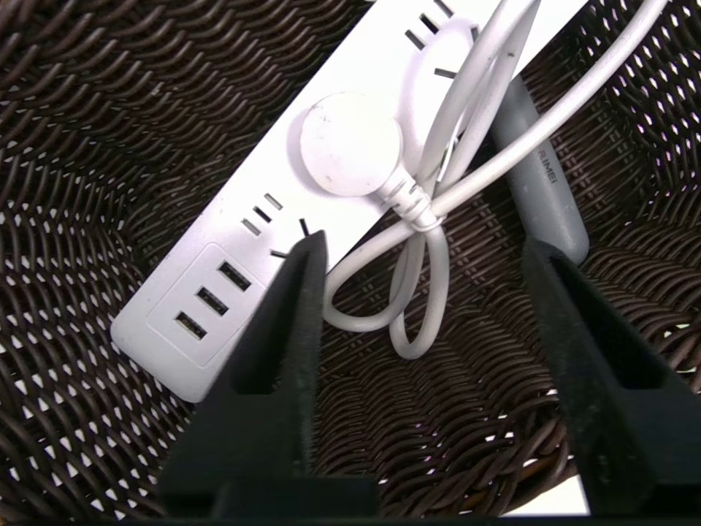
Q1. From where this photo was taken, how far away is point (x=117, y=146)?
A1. 8.4 inches

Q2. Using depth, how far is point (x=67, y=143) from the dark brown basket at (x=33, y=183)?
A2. 0.8 inches

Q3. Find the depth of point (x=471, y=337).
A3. 7.5 inches

